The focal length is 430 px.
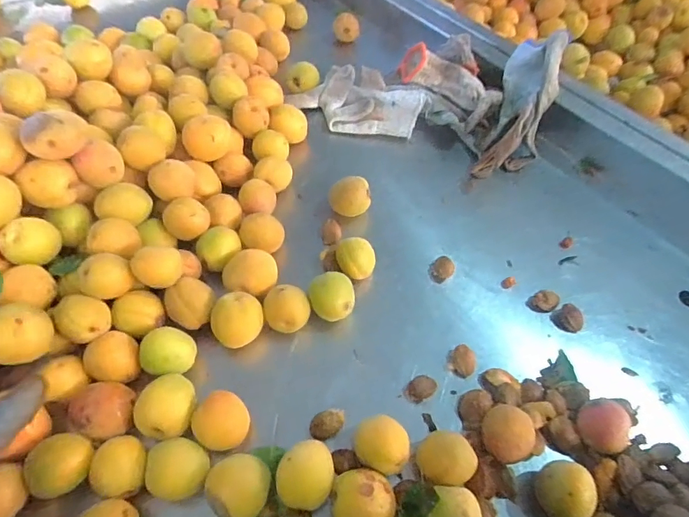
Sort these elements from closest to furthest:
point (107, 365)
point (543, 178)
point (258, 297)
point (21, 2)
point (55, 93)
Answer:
point (107, 365) → point (258, 297) → point (55, 93) → point (543, 178) → point (21, 2)

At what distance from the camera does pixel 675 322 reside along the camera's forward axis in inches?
15.86

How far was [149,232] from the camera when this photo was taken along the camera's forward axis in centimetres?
38.9

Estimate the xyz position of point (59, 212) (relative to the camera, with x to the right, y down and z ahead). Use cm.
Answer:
(-24.2, -3.9, 36.5)

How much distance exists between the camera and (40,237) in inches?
13.40

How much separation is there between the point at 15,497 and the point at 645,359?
0.50 m

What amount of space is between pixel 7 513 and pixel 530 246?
47.6 centimetres

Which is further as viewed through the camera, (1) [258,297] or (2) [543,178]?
(2) [543,178]

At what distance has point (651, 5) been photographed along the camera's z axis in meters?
0.75

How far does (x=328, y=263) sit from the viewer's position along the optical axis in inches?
16.36

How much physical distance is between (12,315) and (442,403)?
32.0 cm

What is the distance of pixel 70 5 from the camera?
2.254 feet

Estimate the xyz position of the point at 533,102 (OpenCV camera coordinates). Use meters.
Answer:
(0.218, -0.180, 0.496)

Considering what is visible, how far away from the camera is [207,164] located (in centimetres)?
44.9

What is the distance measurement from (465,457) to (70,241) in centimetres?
36.1

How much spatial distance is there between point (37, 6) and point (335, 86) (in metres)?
0.53

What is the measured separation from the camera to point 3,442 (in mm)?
251

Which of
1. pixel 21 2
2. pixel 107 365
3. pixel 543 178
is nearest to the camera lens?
pixel 107 365

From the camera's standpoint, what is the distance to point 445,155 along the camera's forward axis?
1.737ft

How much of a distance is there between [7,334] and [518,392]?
0.37 metres

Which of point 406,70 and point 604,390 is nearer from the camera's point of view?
point 604,390

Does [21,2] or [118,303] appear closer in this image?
[118,303]

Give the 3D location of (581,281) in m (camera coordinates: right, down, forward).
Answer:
(0.236, 0.023, 0.427)
